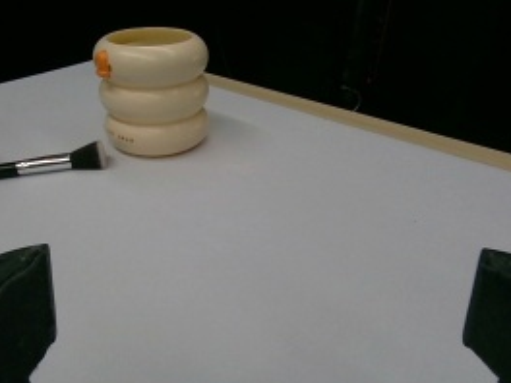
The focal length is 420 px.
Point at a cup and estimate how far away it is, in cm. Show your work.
Location: (151, 57)
Endpoints: (99, 91), (208, 91)
Size in pixels = 208 - 99 = 109 px
Real size: about 9.8 cm
Depth = focal length * real size / size in pixels = 420 * 9.8 / 109 = 37.8 cm
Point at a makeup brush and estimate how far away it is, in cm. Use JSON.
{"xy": [88, 157], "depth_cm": 37.7}
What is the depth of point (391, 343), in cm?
23.0
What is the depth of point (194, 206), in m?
0.338
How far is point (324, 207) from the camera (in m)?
0.337
